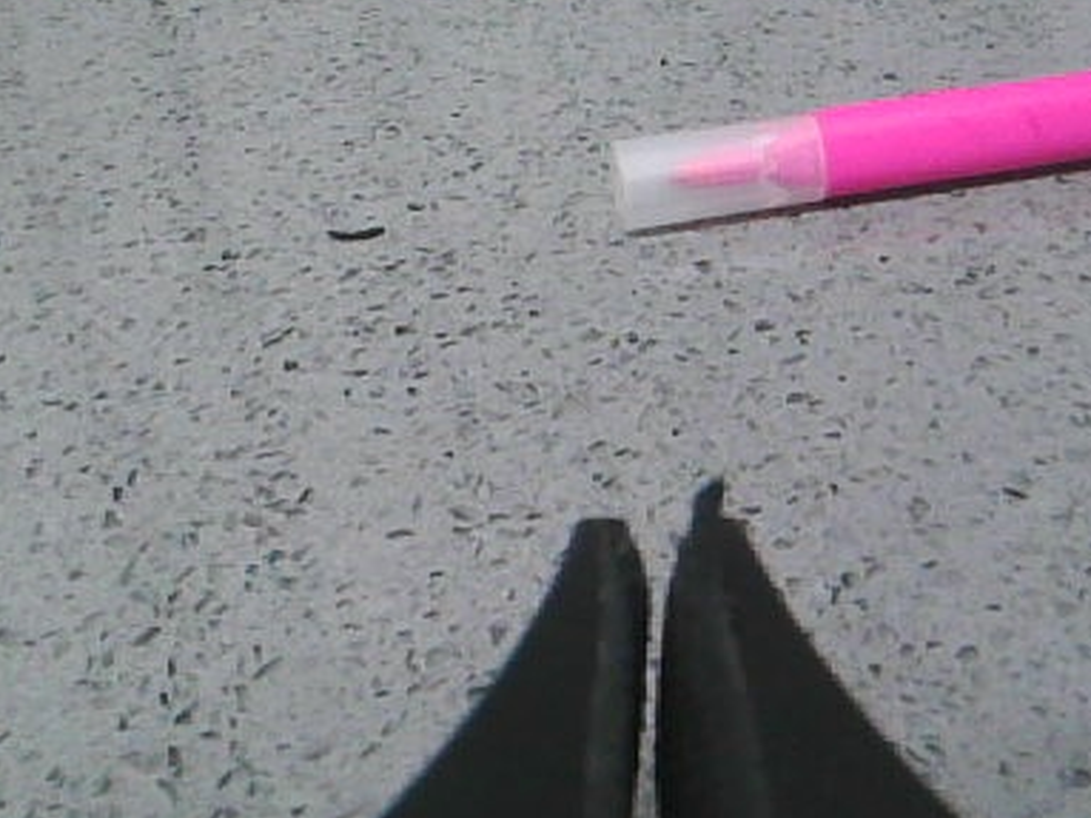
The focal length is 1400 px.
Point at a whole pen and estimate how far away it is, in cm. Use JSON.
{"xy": [995, 129], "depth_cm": 23.6}
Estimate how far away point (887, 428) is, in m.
0.195
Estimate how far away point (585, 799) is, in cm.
7.4
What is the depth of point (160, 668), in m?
0.167
